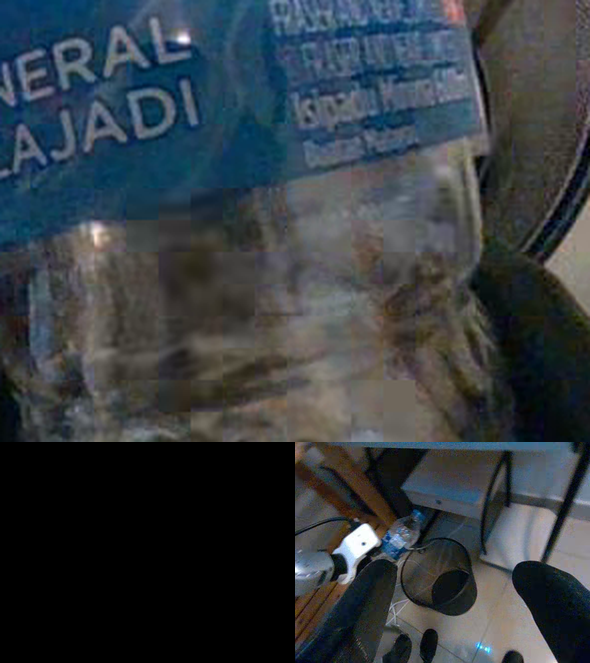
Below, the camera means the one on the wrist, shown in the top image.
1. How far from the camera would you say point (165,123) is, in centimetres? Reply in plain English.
I'd estimate 5.7 cm.
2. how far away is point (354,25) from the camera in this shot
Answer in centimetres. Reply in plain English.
It's about 6.1 cm away.
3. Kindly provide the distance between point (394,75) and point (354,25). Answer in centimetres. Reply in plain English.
Roughly 0.5 cm.
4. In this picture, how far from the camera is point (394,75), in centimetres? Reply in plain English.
6.3 cm, roughly.
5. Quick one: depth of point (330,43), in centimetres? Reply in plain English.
That's 6.0 cm.
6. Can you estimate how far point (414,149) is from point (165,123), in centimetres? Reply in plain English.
My estimate is 2.0 cm.
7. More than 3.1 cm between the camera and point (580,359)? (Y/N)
Y
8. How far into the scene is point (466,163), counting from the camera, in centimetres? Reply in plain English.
Roughly 7.0 cm from the viewpoint.
